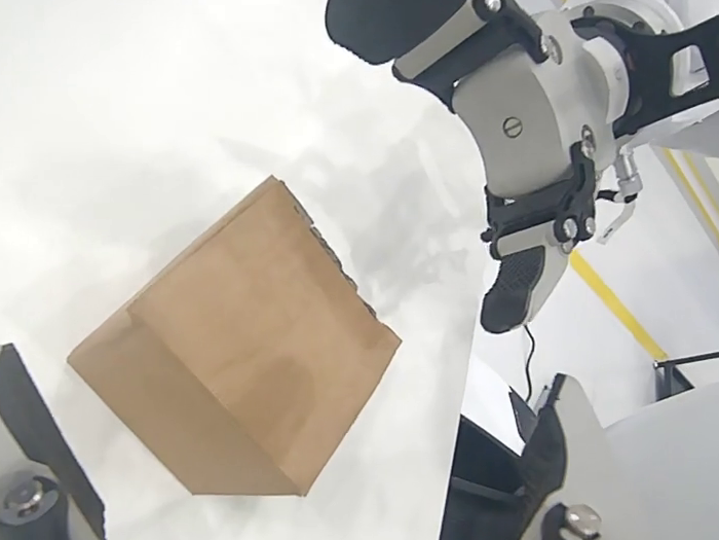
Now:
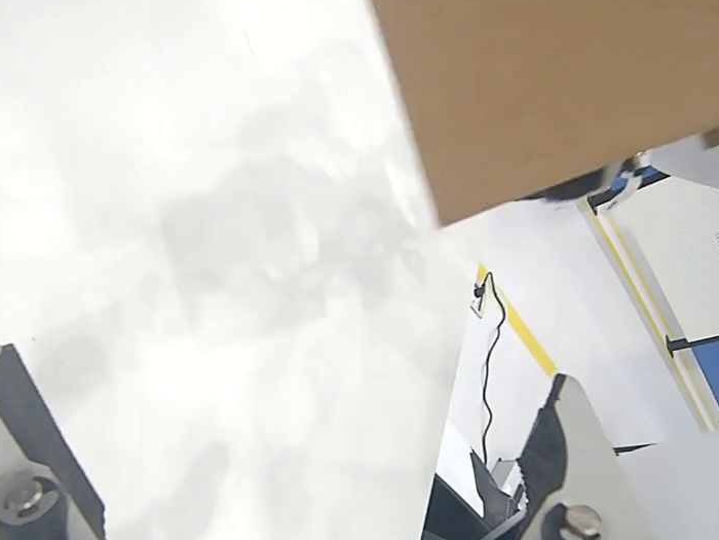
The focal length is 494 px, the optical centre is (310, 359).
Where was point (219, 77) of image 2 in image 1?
[135, 18]
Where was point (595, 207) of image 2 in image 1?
hidden
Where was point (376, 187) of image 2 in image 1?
[358, 123]
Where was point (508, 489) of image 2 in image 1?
hidden
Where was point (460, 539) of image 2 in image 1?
[501, 485]
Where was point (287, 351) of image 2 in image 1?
hidden
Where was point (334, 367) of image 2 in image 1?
hidden
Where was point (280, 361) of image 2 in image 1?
hidden
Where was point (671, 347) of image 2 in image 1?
out of view
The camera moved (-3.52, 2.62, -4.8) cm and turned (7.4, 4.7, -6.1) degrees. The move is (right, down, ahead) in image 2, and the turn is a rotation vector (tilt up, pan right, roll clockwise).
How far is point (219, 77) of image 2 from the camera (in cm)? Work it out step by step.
Same point in image 1: (135, 18)
Lens distortion: too large to triangulate
Depth ≈ 30.6 cm
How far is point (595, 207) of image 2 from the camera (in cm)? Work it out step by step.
Same point in image 1: hidden, so can't triangulate
Depth ≈ 303.2 cm
